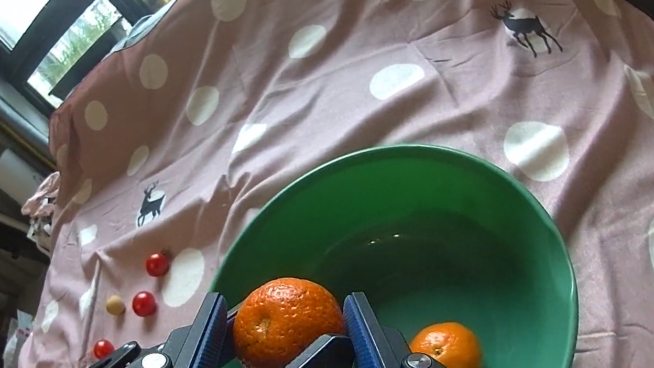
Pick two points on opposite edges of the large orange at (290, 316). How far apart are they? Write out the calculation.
True span ≈ 4.0 cm
Edges: (235, 350), (330, 293)
Apparent span = sqrt((330 - 235)^2 + (350 - 293)^2) = 111 px
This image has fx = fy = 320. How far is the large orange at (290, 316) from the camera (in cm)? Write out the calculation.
Depth = focal length * true span / apparent span = 320 * 4.0 / 111 = 11.5 cm
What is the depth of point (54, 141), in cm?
64.0
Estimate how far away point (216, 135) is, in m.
0.460
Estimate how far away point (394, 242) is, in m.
0.227
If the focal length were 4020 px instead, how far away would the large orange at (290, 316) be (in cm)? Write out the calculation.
Depth = focal length * true span / apparent span = 4020 * 4.0 / 111 = 144.9 cm
